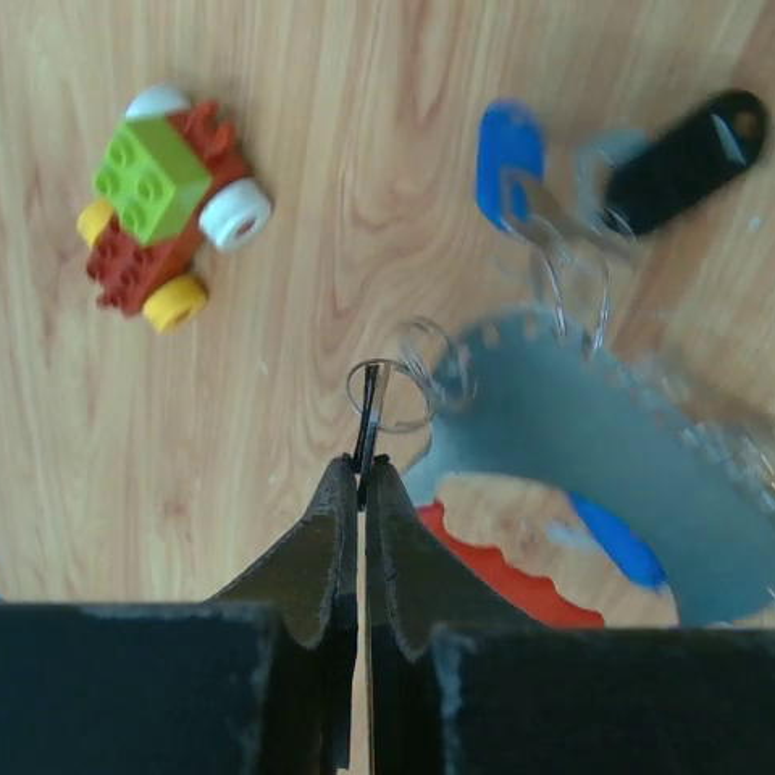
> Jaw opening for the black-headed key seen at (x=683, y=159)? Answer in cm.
Looks like 2.1 centimeters.
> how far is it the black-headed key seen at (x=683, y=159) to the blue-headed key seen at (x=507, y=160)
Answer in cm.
Looks like 5.2 centimeters.
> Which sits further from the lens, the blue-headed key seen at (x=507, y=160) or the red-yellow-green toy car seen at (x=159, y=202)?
The red-yellow-green toy car lies farther out.
